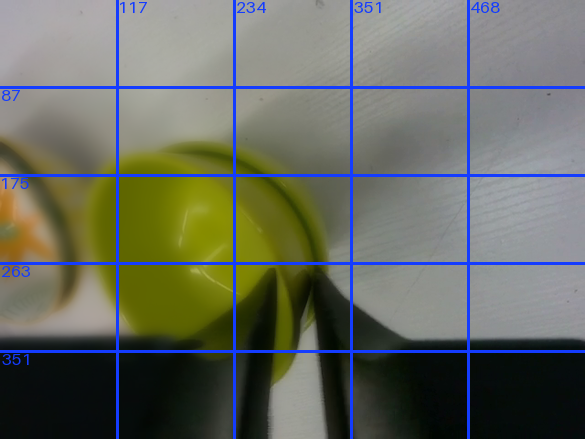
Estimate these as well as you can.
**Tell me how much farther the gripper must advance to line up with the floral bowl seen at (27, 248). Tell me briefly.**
Close to 68 mm.

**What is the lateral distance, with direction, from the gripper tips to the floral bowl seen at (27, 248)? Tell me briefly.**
193 mm to the left to line up with the floral bowl seen at (27, 248).

